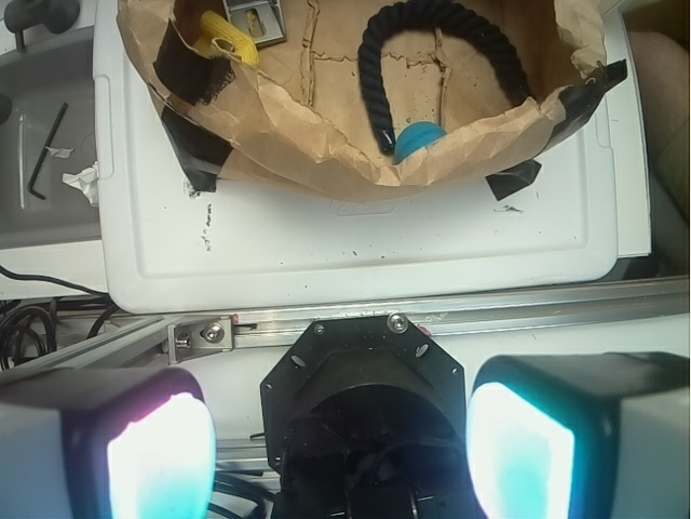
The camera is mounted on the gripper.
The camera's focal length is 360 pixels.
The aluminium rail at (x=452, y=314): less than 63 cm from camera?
Yes.
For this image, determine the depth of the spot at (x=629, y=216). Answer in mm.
270 mm.
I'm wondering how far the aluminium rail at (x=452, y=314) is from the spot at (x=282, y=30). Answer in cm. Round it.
26 cm.
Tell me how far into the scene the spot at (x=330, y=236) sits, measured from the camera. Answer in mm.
277 mm.
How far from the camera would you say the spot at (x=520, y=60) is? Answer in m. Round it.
0.27 m.
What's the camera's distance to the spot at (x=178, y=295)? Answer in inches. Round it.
11 in.
